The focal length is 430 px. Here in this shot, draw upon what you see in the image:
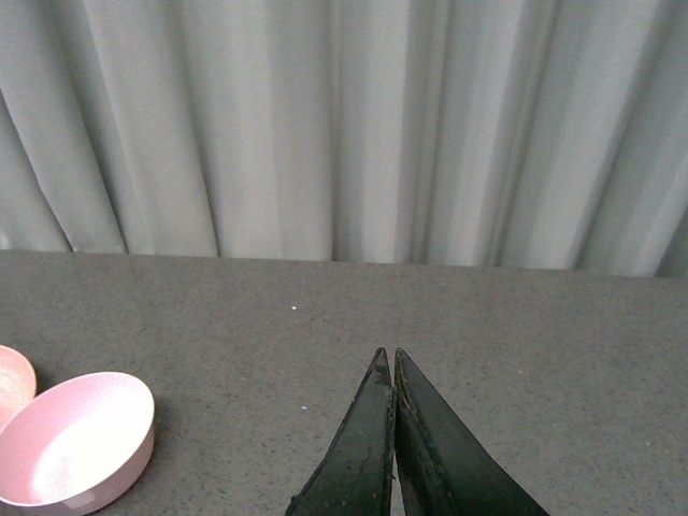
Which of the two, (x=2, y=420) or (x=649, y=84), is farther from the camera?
(x=649, y=84)

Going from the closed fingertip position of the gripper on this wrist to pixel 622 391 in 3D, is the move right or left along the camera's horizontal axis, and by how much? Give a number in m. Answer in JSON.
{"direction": "right", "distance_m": 0.281}

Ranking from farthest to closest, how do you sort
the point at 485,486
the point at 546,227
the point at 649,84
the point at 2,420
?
the point at 546,227 → the point at 649,84 → the point at 2,420 → the point at 485,486

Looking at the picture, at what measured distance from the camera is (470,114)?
544mm

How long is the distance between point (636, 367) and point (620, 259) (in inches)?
9.14

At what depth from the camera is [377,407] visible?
0.257 ft

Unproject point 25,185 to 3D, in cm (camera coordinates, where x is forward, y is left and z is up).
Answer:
(60.3, 45.4, 11.1)

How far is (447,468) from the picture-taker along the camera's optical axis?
65mm

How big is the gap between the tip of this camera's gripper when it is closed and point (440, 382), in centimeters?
37.5

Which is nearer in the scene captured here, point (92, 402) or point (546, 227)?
point (92, 402)

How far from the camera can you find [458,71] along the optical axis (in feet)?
1.727

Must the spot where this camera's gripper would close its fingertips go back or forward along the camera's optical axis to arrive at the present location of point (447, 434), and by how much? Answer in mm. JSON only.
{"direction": "back", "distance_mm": 29}

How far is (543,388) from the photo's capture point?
0.443m

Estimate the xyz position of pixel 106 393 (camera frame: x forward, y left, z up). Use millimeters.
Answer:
(396, 222, -122)

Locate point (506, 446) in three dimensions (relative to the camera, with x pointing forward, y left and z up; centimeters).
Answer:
(38.6, -14.7, -16.6)

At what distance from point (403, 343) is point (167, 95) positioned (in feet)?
1.355

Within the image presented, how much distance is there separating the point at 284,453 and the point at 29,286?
1.535 feet

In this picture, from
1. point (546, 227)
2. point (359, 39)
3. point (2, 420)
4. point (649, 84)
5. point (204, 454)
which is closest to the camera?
point (204, 454)

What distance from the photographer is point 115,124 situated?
21.70 inches

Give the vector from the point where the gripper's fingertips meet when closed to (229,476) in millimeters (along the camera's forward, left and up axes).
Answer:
(261, 106, -159)

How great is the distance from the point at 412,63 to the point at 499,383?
37.2 cm

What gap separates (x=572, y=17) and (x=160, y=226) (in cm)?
59.7

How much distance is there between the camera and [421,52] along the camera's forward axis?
1.650 feet

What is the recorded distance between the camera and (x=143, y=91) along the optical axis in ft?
1.674

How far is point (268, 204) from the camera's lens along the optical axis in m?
0.604

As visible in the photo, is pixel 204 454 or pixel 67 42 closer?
pixel 204 454

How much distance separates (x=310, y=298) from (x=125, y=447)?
27.2 cm
